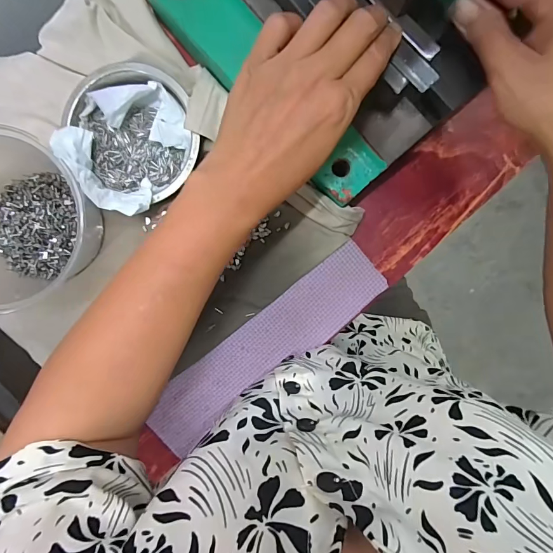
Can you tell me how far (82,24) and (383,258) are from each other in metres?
0.357

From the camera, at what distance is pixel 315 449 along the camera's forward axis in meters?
0.199

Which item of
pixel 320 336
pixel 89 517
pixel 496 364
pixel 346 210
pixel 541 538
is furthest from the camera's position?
pixel 496 364

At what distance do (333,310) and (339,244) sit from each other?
0.065m

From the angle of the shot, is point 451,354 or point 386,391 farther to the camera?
point 451,354

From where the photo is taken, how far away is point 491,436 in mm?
193

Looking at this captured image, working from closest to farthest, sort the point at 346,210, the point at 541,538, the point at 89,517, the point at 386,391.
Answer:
the point at 541,538 < the point at 89,517 < the point at 386,391 < the point at 346,210

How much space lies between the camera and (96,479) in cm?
18.4

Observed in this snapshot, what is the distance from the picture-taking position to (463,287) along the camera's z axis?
107.8 centimetres

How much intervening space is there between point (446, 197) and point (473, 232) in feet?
2.682

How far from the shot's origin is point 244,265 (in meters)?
0.339

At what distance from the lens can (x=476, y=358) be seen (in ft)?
3.514

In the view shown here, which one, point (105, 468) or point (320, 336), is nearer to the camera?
point (105, 468)

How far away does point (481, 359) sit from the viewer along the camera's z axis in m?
1.067

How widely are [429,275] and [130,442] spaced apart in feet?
3.345

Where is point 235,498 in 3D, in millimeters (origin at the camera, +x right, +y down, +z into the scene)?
(-20, 111, 180)

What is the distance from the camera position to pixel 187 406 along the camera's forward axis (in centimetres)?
35.3

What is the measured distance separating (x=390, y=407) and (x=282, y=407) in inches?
2.82

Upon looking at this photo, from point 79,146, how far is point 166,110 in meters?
0.085

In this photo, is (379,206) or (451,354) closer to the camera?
(379,206)

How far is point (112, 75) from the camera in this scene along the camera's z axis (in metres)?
0.310

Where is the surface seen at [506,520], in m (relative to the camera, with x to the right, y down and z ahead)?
(0.098, 0.104, 0.156)

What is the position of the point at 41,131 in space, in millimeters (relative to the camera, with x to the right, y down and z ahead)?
(-227, -140, 336)
